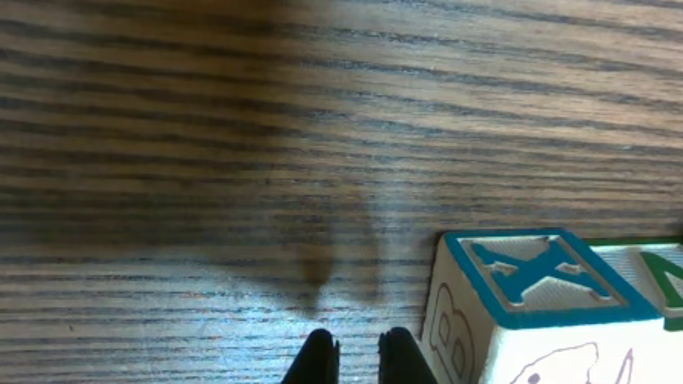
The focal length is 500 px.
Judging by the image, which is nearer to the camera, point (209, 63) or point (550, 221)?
point (209, 63)

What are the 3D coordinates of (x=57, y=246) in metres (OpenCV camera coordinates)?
(-0.051, 0.010, 0.091)

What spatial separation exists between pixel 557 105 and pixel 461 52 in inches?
0.89

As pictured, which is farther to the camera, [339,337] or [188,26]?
[339,337]

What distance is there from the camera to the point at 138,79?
80 millimetres

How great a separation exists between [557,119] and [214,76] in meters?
0.06

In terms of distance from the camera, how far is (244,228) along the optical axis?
9.5 centimetres

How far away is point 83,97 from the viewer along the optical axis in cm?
8.0

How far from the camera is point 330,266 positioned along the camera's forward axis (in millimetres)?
101

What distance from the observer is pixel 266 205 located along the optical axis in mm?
93

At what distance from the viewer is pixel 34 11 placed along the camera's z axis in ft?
0.24

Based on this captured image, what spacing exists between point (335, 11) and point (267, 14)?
11mm

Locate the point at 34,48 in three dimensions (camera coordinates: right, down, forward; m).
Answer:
(-0.047, -0.022, 0.076)

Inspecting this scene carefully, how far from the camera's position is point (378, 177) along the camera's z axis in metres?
0.09

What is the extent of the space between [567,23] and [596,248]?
0.159ft

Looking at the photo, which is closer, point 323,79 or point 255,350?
point 323,79

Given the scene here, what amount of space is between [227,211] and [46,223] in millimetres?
31

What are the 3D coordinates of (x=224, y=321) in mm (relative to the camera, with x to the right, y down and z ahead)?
(-24, 26, 103)

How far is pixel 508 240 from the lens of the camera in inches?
3.94

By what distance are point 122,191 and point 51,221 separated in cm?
1.4

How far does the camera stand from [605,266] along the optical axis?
0.302 feet
